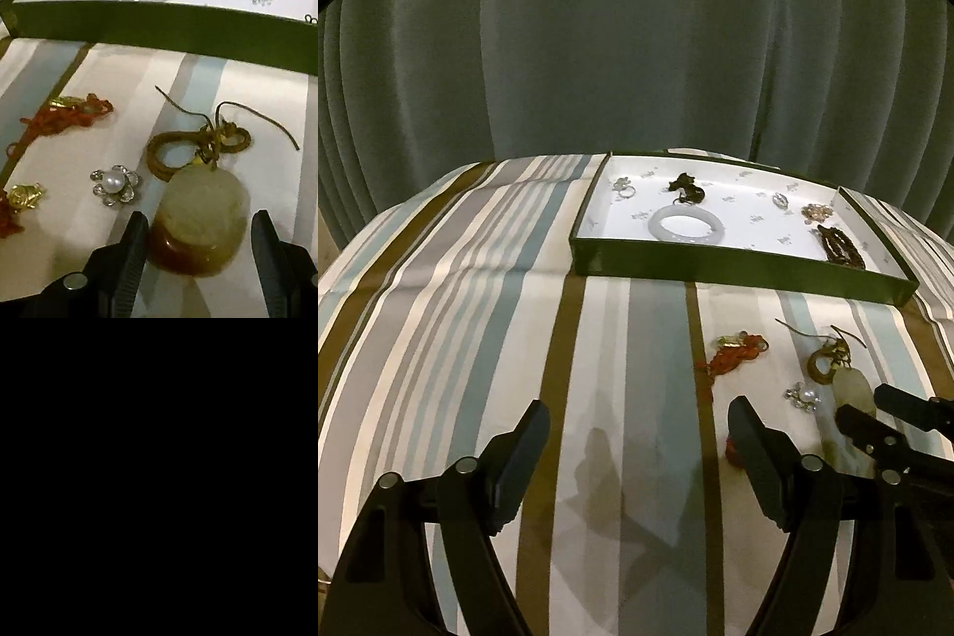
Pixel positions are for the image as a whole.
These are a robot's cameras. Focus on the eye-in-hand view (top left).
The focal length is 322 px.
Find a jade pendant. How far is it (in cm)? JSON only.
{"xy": [201, 222], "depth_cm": 12.1}
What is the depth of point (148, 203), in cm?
13.7
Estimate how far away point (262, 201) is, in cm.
13.5
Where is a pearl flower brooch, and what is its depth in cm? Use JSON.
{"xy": [115, 186], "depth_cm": 13.7}
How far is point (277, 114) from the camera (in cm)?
16.2
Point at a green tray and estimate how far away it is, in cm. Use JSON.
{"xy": [201, 35], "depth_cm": 17.8}
